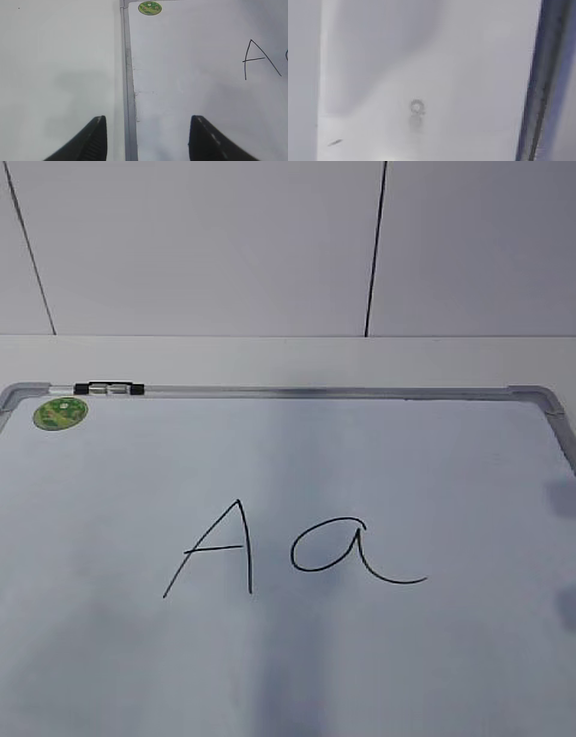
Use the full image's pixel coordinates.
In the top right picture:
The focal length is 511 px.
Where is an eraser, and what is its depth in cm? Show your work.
Location: (431, 96)
Endpoints: (319, 89), (524, 105)
Size in pixels = sqrt((524 - 319)^2 + (105 - 89)^2) = 206 px
True size ≈ 6.2 cm
Distance from the camera = focal length * true size / size in pixels = 511 * 6.2 / 206 = 15.4 cm
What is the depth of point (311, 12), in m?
0.190
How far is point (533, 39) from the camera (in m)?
0.145
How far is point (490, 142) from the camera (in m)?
0.155
